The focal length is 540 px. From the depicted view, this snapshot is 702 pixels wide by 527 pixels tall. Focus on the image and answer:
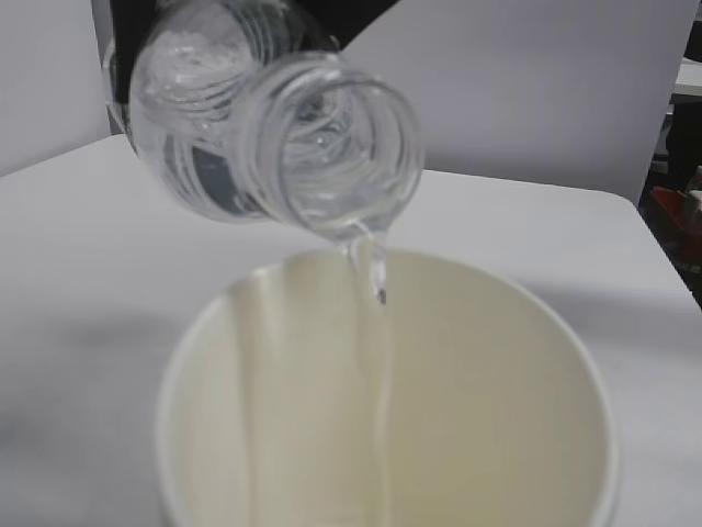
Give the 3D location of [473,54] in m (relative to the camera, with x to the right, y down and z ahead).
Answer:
(0.128, -0.201, 0.569)

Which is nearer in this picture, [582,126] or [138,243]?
[138,243]

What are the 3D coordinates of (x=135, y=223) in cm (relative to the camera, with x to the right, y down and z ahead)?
(-17.5, -1.8, 43.9)

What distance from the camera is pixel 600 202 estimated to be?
52.8 centimetres

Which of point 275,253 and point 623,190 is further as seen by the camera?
point 623,190

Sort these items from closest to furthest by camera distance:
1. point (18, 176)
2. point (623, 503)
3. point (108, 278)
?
point (623, 503) < point (108, 278) < point (18, 176)

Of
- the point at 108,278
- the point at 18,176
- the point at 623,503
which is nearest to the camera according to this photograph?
the point at 623,503

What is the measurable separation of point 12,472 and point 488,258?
32.3 cm

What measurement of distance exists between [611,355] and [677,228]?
1371mm

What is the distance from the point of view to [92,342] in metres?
0.305

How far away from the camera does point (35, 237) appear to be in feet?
1.344

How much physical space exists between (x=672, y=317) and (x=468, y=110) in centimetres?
32.0

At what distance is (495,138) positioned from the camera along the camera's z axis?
1.992 feet

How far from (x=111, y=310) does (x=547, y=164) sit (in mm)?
482

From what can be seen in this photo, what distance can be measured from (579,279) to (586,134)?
0.262 metres

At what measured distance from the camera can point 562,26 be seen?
0.549 meters

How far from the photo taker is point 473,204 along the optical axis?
0.512 meters

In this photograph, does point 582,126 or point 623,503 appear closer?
point 623,503

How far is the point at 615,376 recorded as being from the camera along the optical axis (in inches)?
11.81

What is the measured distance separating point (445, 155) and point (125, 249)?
1.208ft

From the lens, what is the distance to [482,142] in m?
0.610

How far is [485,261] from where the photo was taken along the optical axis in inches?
16.22

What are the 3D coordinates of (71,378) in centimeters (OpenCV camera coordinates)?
(-14.3, 6.8, 27.9)
